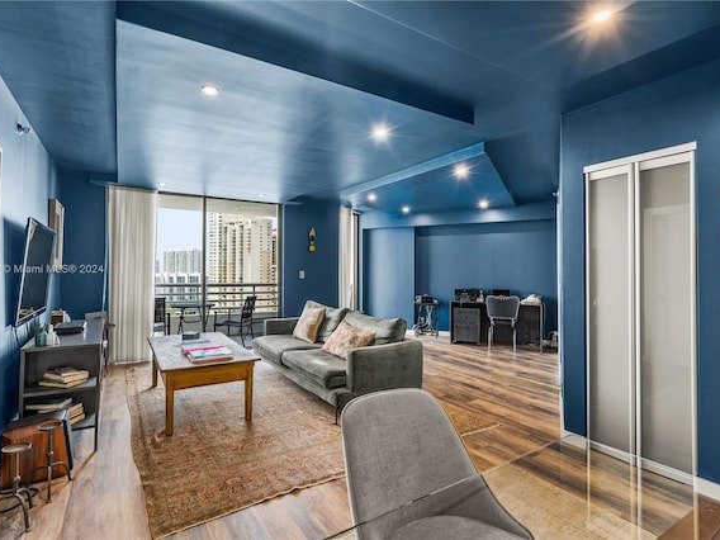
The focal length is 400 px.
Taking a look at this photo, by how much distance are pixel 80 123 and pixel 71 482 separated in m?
2.68

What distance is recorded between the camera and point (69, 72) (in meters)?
2.37

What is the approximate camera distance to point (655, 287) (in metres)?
2.68

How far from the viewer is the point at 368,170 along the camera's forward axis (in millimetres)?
4909

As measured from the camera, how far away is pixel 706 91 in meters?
2.39

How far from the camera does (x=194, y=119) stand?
3106 millimetres

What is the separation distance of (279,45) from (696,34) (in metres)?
2.17

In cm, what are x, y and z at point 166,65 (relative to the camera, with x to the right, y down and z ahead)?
(-111, -117, 227)

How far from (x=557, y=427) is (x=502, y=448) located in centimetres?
66

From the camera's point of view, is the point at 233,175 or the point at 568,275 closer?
the point at 568,275

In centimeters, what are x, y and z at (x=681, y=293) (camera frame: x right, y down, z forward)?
(199, 15, 255)

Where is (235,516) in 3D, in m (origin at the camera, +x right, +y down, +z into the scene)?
(-0.65, 1.28, 2.07)

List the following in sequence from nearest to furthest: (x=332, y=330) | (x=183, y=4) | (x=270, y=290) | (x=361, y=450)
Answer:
(x=361, y=450) → (x=183, y=4) → (x=332, y=330) → (x=270, y=290)

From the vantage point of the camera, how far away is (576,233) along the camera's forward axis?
10.1ft

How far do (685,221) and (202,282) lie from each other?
19.9 ft

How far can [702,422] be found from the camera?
94.4 inches

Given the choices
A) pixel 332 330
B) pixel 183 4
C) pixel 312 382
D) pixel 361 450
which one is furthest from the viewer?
pixel 332 330

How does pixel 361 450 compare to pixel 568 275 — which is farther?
pixel 568 275

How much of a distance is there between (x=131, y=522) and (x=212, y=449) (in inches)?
32.2

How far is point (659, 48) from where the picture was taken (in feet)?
7.28

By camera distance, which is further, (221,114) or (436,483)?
(221,114)

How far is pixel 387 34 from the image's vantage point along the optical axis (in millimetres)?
2145

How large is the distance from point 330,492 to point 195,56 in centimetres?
257
